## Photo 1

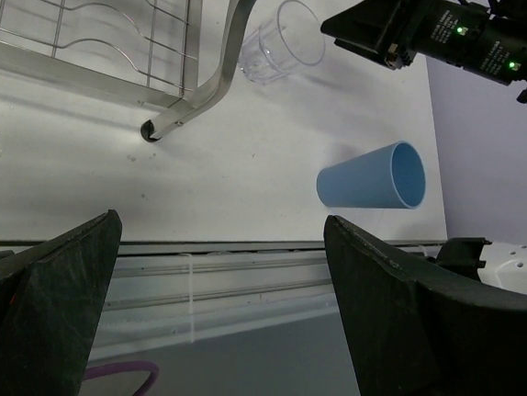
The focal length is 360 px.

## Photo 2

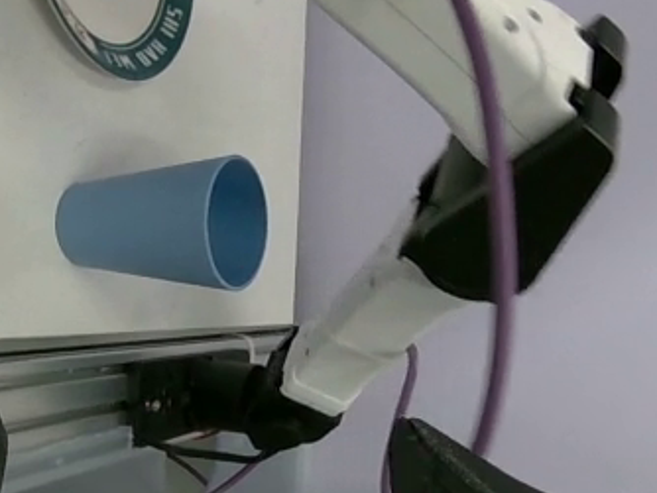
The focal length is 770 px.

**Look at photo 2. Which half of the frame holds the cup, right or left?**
left

